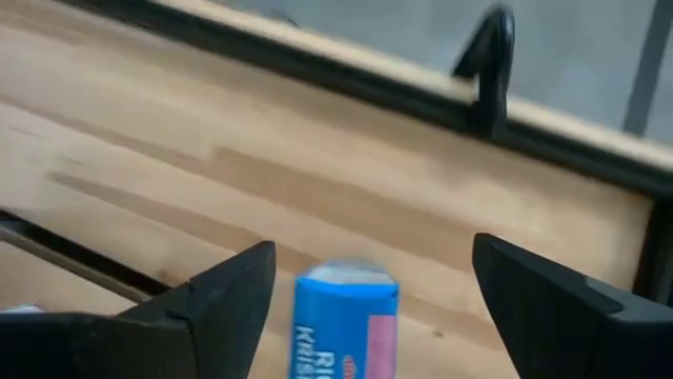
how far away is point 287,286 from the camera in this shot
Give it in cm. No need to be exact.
25 cm
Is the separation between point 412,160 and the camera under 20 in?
Yes
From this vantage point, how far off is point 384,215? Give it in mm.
260 mm
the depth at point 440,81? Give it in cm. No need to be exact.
26 cm
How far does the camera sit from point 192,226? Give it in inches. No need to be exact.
10 in
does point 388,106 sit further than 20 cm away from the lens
Yes
